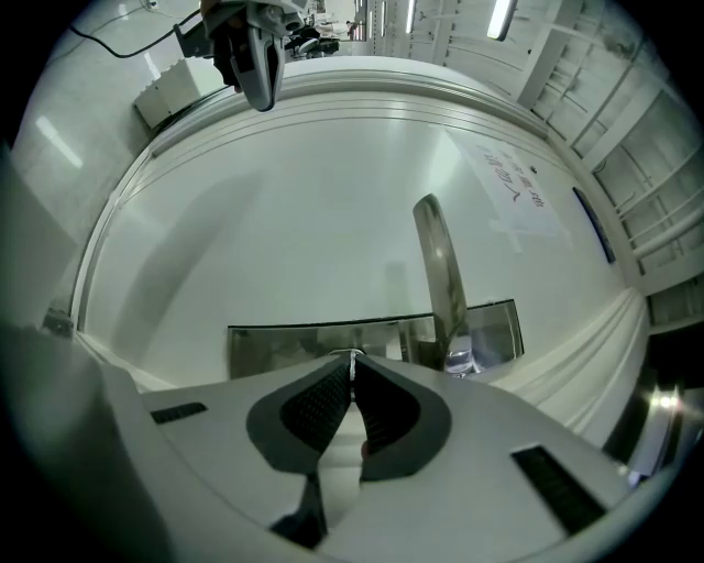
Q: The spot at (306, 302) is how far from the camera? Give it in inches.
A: It's 6.5 in away.
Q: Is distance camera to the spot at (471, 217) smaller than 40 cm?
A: yes
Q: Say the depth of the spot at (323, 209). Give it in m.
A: Around 0.201 m.
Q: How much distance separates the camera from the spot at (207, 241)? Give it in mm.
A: Depth: 191 mm.
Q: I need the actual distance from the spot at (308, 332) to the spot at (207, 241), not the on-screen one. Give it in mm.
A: The distance is about 202 mm.
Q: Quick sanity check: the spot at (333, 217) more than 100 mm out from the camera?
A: yes
